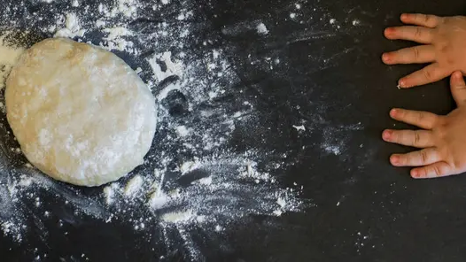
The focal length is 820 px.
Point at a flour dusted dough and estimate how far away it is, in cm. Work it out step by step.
Pixel: (80, 112)
Edges: (18, 63), (142, 162)
Size in the image = sqrt((142 - 18)^2 + (162 - 63)^2) = 159 px
Physical size: about 16.0 cm
Depth = focal length * physical size / size in the image = 820 * 16.0 / 159 = 82.5 cm
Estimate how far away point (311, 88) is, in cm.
88.4
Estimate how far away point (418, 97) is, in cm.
88.3
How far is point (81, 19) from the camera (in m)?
0.889
